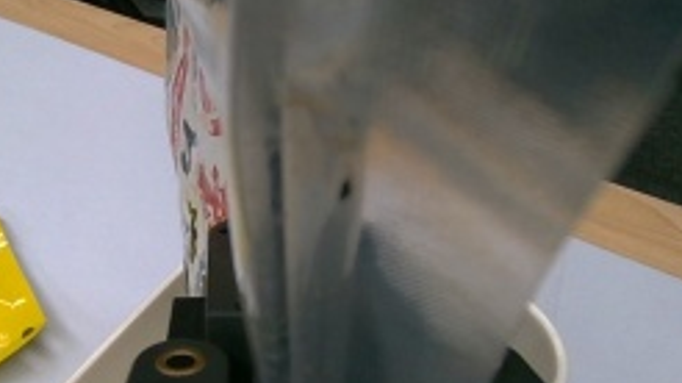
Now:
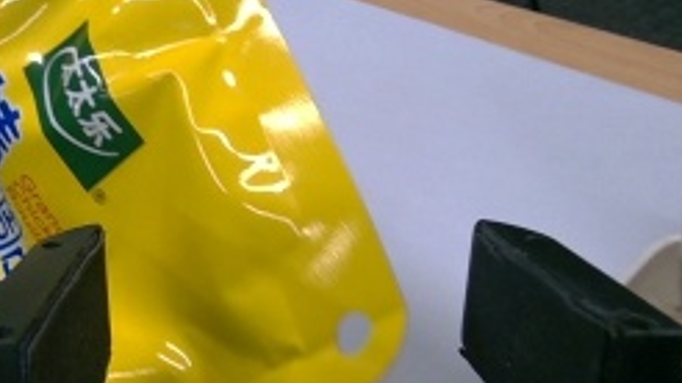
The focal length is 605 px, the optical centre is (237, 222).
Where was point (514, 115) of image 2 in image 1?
[154, 140]
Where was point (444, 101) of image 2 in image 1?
[97, 128]
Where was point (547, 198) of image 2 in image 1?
[167, 216]
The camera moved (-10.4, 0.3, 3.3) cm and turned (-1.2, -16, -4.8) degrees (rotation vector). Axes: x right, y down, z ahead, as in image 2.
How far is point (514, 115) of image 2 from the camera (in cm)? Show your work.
In image 1: (154, 140)
Lens distortion: small
With the camera's turn undone = (154, 140) rotated by (1.2, 16, 4.8) degrees = (332, 127)
Disparity in x = 332 - 514 = -182 px
Pixels from centre = 332 - 237 = 95 px
Depth = (focal length * move right - pixels from centre * move ahead) / disparity = (605 * (-10.4) - 95 * 3.3) / (-182) = (-6292 - 313.5) / (-182) = -6605.5 / (-182) = 36.3 cm
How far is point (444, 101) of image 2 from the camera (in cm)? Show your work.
In image 1: (97, 128)
Lens distortion: small
With the camera's turn undone = (97, 128) rotated by (1.2, 16, 4.8) degrees = (277, 113)
Disparity in x = 277 - 444 = -167 px
Pixels from centre = 277 - 237 = 40 px
Depth = (focal length * move right - pixels from centre * move ahead) / disparity = (605 * (-10.4) - 40 * 3.3) / (-167) = (-6292 - 132) / (-167) = -6424 / (-167) = 38.5 cm
